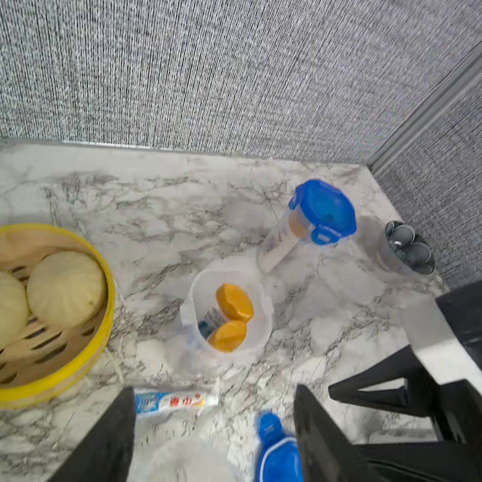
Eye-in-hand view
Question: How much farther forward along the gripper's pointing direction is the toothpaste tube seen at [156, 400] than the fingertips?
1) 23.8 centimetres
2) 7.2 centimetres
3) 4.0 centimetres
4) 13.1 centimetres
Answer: 4

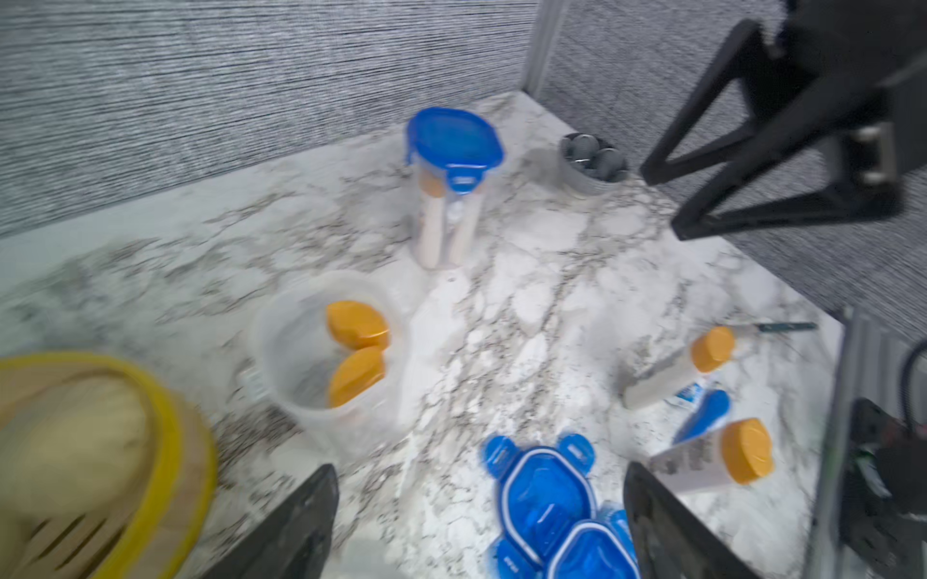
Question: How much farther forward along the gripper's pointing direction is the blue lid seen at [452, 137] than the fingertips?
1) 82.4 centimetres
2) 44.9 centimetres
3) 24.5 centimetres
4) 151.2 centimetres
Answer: 3

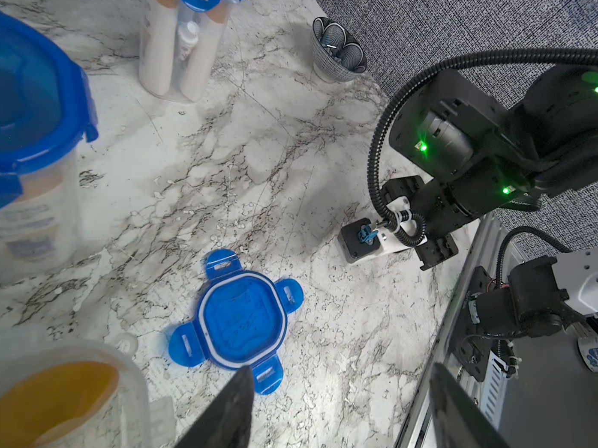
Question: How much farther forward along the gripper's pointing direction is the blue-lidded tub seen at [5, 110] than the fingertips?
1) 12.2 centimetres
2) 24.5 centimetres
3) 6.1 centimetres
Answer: 3

